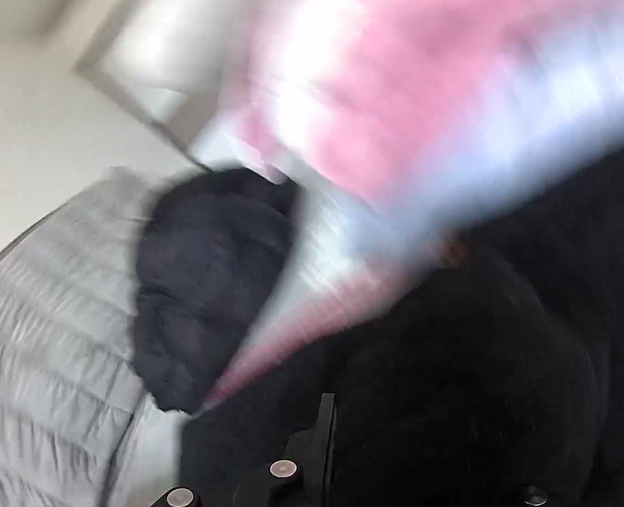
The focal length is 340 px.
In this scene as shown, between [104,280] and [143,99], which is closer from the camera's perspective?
[104,280]

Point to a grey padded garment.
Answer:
[26, 359]

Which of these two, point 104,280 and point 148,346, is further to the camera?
point 104,280

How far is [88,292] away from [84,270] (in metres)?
0.084

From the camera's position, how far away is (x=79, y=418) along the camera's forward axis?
55.3cm

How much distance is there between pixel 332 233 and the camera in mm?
471

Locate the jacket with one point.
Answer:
(603, 343)

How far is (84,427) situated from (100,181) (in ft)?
3.016

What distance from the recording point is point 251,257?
486 mm

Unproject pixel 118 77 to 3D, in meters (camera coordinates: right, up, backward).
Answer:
(-1.090, 1.018, -1.488)

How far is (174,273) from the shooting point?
0.473 m

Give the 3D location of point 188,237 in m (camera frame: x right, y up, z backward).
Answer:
(-0.180, 0.029, -0.475)

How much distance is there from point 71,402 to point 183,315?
0.441 m

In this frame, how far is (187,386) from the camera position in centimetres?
46.8

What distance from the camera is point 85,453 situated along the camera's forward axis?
513 millimetres

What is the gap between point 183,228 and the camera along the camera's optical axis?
1.582ft

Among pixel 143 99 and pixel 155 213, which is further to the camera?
pixel 143 99

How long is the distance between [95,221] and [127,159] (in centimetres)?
48.2

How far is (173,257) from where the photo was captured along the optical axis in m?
0.480
